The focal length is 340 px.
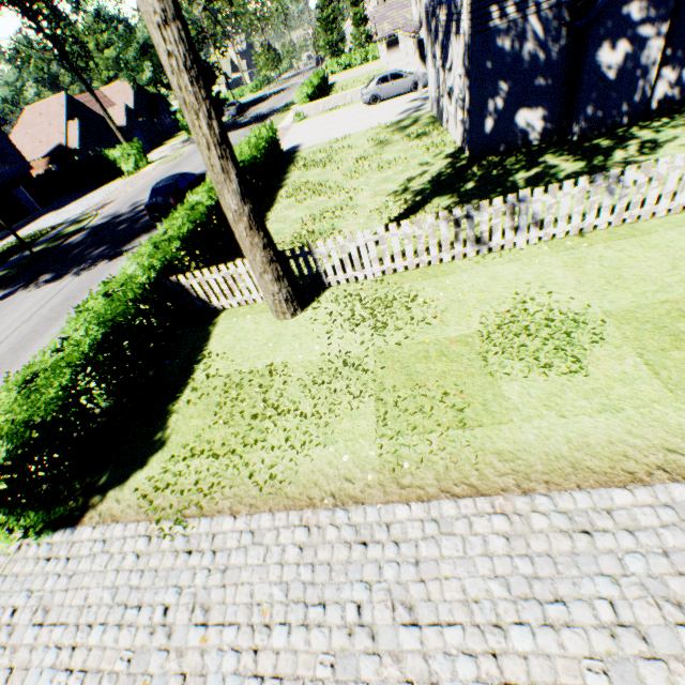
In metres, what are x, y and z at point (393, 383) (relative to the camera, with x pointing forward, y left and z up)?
(5.99, -0.89, -0.72)

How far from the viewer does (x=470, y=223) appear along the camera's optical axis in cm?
747

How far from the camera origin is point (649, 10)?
9.26 m

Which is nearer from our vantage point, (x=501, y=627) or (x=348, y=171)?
(x=501, y=627)

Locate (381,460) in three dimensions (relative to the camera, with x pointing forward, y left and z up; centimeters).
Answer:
(501, -57, -173)

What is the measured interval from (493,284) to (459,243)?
1.30 m

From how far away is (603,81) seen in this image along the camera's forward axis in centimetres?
1033

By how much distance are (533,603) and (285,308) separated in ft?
21.7

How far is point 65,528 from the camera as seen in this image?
564cm

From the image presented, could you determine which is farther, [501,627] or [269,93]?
[269,93]

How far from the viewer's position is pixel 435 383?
5.75 metres

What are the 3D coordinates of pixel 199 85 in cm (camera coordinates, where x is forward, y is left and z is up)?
(540, 225, 406)

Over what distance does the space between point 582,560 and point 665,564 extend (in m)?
0.72

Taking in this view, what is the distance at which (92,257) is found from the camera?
16.6 meters

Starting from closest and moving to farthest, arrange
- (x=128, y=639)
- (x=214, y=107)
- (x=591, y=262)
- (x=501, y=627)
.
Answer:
(x=501, y=627)
(x=128, y=639)
(x=214, y=107)
(x=591, y=262)

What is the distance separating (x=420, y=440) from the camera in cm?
508

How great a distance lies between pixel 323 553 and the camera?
14.1 feet

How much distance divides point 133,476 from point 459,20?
1543 centimetres

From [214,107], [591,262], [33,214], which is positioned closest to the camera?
[214,107]

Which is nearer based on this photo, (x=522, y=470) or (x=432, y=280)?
(x=522, y=470)

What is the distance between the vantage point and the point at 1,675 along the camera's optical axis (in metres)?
4.29

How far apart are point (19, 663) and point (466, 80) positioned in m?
16.2

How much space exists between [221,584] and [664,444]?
5781 millimetres
